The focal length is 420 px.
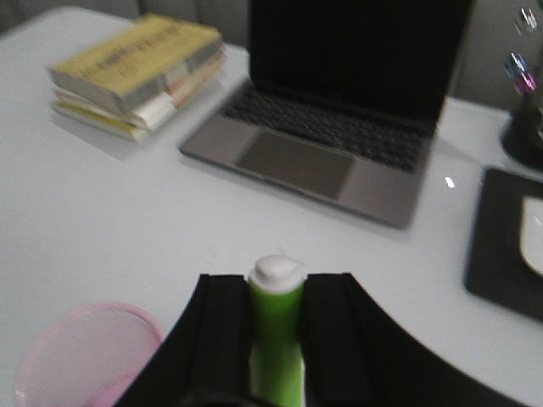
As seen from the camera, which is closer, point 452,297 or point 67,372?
point 67,372

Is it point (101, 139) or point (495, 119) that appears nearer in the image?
point (101, 139)

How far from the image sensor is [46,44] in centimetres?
79.3

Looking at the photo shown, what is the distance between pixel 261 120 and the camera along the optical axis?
599 mm

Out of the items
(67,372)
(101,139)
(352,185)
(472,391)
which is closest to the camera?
(472,391)

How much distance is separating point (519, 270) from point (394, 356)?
41.6cm

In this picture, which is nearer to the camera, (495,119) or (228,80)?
(495,119)

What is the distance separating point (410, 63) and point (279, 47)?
0.192 m

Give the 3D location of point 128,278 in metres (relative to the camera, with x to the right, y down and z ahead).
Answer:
(-0.139, 0.084, 0.416)

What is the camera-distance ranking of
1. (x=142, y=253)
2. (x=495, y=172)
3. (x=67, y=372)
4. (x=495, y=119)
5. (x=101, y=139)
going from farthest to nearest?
(x=495, y=119), (x=101, y=139), (x=495, y=172), (x=142, y=253), (x=67, y=372)

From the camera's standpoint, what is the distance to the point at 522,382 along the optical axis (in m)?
0.345

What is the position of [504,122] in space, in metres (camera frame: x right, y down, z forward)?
(0.346, -0.105, 0.620)

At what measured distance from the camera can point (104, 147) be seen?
569mm

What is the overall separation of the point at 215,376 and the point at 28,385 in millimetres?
224

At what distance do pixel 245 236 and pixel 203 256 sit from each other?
51mm

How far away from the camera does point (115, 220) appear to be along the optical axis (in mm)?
472

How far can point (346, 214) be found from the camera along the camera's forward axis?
1.580 feet

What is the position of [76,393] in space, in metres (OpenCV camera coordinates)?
(-0.128, 0.133, 0.281)

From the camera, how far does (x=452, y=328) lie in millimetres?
380

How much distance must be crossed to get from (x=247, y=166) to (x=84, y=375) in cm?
30.5

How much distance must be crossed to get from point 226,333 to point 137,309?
0.212 m

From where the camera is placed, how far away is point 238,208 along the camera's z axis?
0.488 meters

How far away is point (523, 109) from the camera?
1.908 ft
